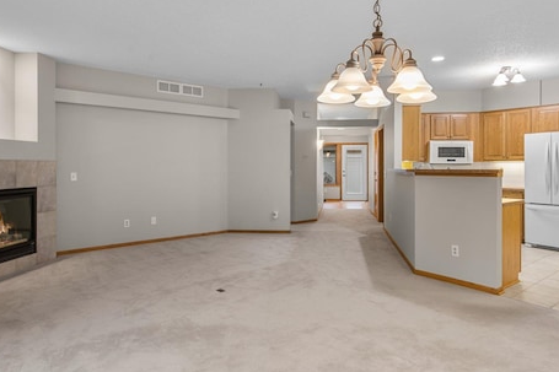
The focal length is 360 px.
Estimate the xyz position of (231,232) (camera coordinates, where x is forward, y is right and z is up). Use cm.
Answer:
(669, -86, -85)

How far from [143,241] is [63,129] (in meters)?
2.00

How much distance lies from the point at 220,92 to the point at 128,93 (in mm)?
1568

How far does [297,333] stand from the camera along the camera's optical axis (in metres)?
2.67

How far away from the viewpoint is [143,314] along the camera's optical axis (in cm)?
306

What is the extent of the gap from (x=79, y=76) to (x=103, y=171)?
138cm

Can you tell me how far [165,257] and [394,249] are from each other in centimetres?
329

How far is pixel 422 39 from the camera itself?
12.6 feet

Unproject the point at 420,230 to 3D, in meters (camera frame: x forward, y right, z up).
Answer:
(3.95, 1.59, -0.49)

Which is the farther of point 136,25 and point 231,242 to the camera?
point 231,242

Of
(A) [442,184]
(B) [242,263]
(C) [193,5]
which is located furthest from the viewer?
(B) [242,263]

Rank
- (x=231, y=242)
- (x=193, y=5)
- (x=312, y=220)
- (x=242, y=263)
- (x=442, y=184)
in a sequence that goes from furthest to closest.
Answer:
(x=312, y=220) > (x=231, y=242) > (x=242, y=263) > (x=442, y=184) > (x=193, y=5)

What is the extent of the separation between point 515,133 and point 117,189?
6.51m

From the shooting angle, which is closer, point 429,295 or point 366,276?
point 429,295

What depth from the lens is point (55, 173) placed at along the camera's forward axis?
4984 millimetres

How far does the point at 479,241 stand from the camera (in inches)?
136

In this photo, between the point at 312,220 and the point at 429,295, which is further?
the point at 312,220

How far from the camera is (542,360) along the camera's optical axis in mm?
2199

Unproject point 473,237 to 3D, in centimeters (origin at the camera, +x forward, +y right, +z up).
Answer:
(350, 194, -51)

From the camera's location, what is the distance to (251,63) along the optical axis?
4905 mm

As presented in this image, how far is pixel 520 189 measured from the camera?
5667mm

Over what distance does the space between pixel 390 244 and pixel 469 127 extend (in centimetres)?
266

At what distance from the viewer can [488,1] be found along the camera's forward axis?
2.92 metres
